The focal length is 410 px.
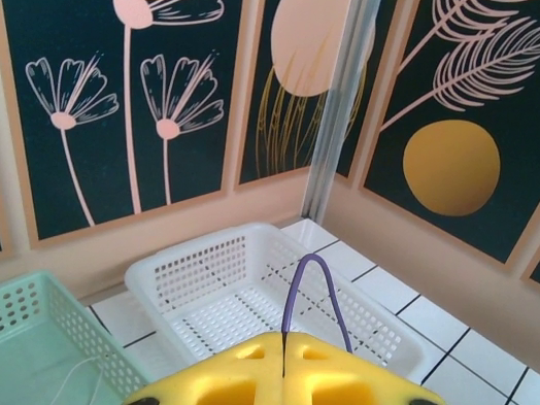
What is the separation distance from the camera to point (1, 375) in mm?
495

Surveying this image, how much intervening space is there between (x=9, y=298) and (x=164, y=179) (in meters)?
0.263

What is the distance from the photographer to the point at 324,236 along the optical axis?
881 millimetres

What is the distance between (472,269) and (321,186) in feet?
1.184

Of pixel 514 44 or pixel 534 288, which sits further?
pixel 534 288

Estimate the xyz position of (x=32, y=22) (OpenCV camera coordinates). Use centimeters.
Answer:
(-25.1, -19.1, 43.4)

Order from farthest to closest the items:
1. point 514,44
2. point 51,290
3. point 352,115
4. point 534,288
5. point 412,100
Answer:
point 352,115 > point 412,100 > point 534,288 > point 514,44 > point 51,290

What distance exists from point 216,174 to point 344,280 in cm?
29.3

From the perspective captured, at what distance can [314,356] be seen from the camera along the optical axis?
3.18 inches

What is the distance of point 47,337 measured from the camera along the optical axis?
1.802ft

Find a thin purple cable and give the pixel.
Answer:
(309, 258)

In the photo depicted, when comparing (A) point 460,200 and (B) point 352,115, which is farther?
(B) point 352,115

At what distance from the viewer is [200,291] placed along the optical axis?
644 mm

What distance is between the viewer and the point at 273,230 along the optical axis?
68.1cm

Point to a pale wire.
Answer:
(66, 378)

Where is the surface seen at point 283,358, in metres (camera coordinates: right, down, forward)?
(0.003, 0.030, 0.078)

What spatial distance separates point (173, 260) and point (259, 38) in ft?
1.210

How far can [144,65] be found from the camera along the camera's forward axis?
0.540 meters

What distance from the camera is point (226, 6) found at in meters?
0.581
